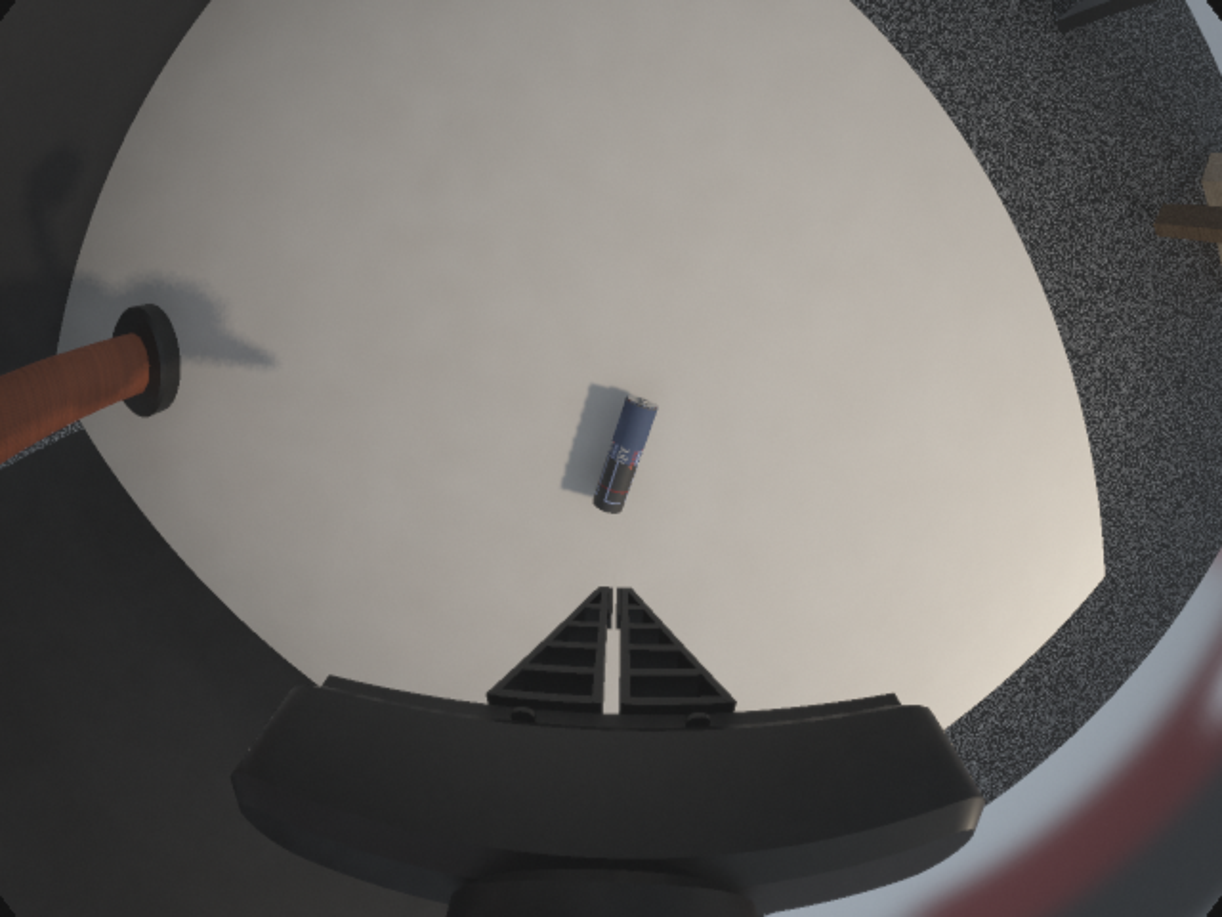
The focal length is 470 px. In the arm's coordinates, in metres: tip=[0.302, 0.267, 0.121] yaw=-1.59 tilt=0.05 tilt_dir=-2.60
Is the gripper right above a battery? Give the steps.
Battery: at (625, 453)
Going straight down, the gripper lands at: (613, 458)
Gap right in the picture ≈ 0.006 m
Gap up in the picture ≈ 0.003 m
Picture right, in the arm's axes = (cos(yaw), sin(yaw)) = (cos(-1.59), sin(-1.59)) = (-0.019, -1.000)
Picture up, in the arm's axes = (-sin(yaw), cos(yaw)) = (1.000, -0.019)
Move = gap right × picture right + gap up × picture up = 0.006 × (-0.019, -1.000) + 0.003 × (1.000, -0.019) = (0.003, -0.006) m
Target = tip + move = (0.302, 0.267) + (0.003, -0.006) = (0.305, 0.261) m
Distance to move = √(0.003² + (-0.006)²) = 0.007 m
Lined up (within 0.02 m)? 0.007 < 0.02, so yes
